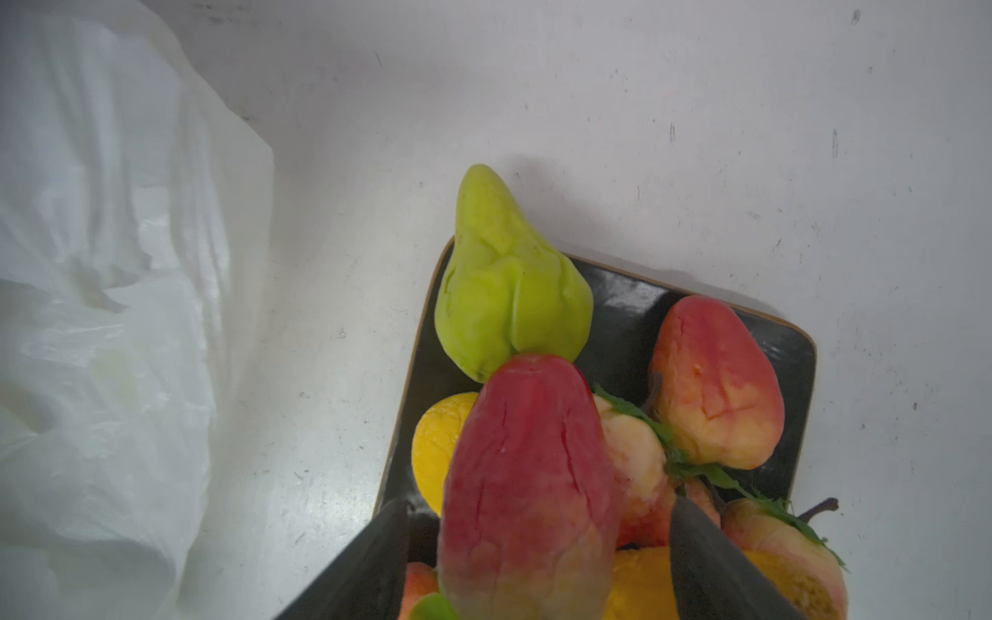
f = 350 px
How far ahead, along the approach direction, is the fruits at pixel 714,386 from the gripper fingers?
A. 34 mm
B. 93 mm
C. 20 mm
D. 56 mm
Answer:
D
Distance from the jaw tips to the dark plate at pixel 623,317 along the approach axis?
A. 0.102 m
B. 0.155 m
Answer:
A
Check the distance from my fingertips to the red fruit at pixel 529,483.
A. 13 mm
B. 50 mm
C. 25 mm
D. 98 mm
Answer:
A
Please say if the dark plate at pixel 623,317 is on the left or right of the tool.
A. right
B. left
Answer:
A
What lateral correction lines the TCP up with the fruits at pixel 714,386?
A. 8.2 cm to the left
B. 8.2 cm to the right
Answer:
B
